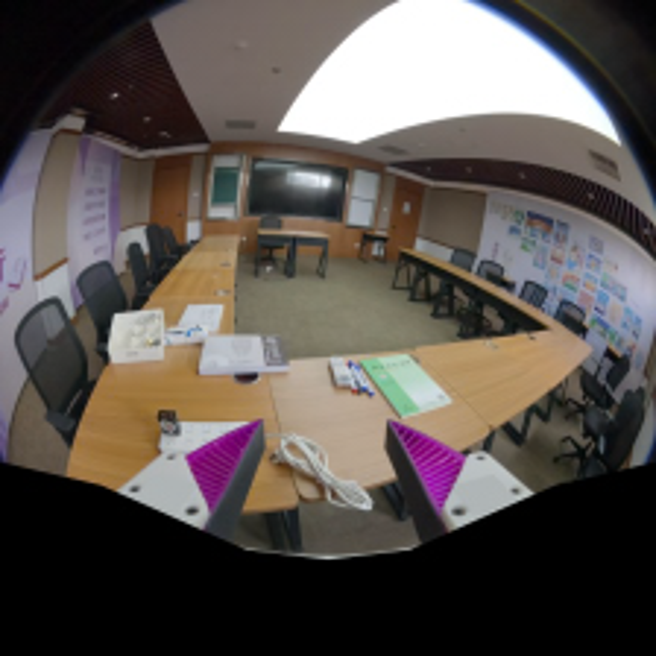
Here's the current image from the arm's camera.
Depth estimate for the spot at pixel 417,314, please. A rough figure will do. 3.5 m
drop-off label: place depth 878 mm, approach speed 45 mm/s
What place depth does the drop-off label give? 878 mm
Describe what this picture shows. A fisheye view of a meeting room with wooden tables arranged around an open floor, black chairs, a large dark screen on the far wall, and two gripper fingers with purple ribbed inner faces in the foreground.
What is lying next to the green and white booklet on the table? A group of marker pens is lying beside it.
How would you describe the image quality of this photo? It is a slightly soft fisheye image with a blown-out bright area at the ceiling and black borders.
